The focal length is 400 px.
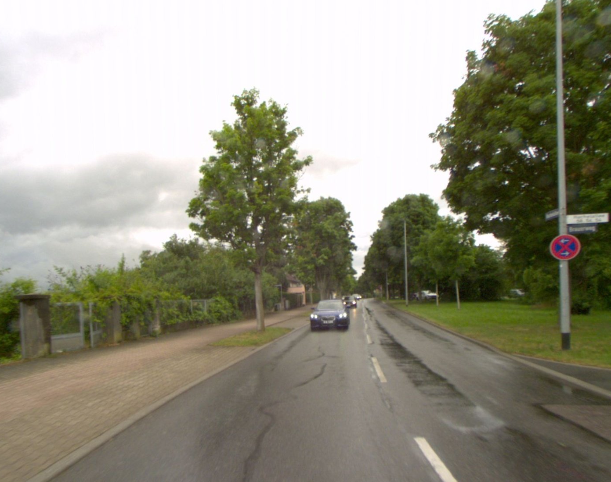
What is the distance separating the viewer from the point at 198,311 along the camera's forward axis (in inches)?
842

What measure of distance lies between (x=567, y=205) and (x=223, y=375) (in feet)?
37.3

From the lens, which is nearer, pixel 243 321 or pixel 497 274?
pixel 243 321

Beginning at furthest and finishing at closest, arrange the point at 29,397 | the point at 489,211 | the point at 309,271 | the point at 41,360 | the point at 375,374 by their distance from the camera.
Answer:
the point at 309,271 > the point at 489,211 > the point at 41,360 > the point at 375,374 > the point at 29,397

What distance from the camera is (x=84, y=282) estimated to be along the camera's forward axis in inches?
626

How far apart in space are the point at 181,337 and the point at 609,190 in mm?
14814

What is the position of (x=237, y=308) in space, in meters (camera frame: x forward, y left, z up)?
(26.62, 4.63, -4.64)

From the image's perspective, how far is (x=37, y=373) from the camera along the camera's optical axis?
818cm

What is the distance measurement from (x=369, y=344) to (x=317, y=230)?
30023 mm

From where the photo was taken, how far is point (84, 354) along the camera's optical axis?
11054 mm

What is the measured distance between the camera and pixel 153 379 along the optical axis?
25.5 ft

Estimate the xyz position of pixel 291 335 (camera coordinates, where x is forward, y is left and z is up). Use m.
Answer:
(17.12, 0.64, -4.17)

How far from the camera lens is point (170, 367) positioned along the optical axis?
9.19 meters

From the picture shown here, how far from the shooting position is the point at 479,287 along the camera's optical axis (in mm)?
51255

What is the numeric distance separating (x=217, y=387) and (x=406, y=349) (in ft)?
22.8

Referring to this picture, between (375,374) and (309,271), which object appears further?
(309,271)

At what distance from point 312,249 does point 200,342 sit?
2915 centimetres

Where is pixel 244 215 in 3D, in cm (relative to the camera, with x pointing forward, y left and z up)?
(1493, 228, 88)

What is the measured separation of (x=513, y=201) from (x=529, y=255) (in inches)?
118

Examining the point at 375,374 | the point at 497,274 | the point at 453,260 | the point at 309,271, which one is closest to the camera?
the point at 375,374

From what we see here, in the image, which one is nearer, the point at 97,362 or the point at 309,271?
the point at 97,362

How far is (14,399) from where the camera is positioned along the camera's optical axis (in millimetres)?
6056

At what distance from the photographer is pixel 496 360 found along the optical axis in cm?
997
